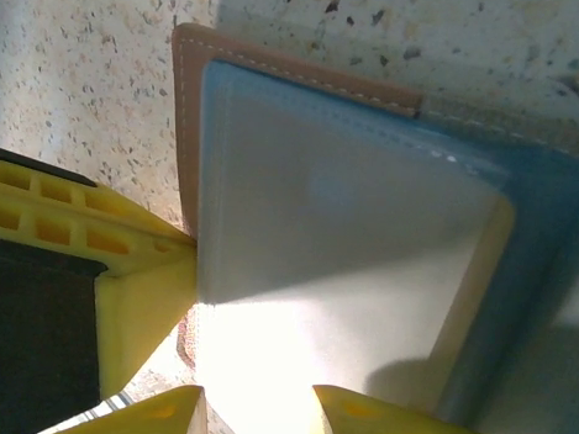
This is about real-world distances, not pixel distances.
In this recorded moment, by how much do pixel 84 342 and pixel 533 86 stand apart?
92 millimetres

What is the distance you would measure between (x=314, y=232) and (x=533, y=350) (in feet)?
0.125

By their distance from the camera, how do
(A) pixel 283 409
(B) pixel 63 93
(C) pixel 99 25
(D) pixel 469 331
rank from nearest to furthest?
(D) pixel 469 331 → (A) pixel 283 409 → (C) pixel 99 25 → (B) pixel 63 93

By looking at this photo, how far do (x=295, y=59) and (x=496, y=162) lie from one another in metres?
0.044

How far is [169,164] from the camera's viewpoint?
0.427 ft

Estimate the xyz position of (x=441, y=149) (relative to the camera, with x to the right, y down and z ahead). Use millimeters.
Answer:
(21, -9, 69)

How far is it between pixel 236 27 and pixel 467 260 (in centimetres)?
6.5

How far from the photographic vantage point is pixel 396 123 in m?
0.074

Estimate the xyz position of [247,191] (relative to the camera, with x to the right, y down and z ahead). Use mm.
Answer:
(-8, -5, 96)

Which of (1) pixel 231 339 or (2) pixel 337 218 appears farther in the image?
(1) pixel 231 339

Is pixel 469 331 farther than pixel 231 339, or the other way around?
pixel 231 339

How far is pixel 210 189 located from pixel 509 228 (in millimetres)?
60

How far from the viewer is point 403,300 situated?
3.04 inches

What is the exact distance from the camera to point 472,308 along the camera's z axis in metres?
0.071

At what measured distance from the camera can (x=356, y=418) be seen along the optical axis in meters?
0.075

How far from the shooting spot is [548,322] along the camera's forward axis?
0.068 meters

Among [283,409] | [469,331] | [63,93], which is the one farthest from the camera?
[63,93]

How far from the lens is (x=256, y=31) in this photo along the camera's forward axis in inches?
3.81

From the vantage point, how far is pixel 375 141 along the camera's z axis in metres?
0.074

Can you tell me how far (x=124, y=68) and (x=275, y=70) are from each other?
5.8 centimetres

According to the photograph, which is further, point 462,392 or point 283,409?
point 283,409

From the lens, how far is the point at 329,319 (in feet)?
0.294

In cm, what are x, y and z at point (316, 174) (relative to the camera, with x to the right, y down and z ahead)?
(0.4, -0.7, 8.3)
